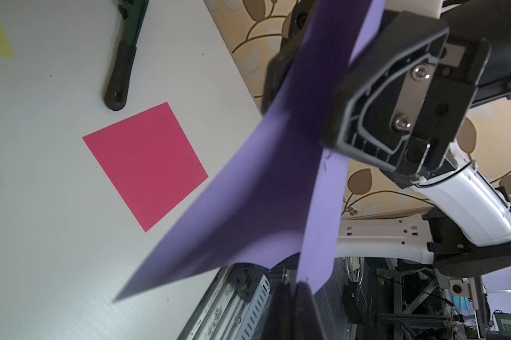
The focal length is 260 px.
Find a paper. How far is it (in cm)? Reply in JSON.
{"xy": [143, 151], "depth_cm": 40.0}
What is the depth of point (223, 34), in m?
0.714
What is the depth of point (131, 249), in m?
0.355
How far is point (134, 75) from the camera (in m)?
0.416
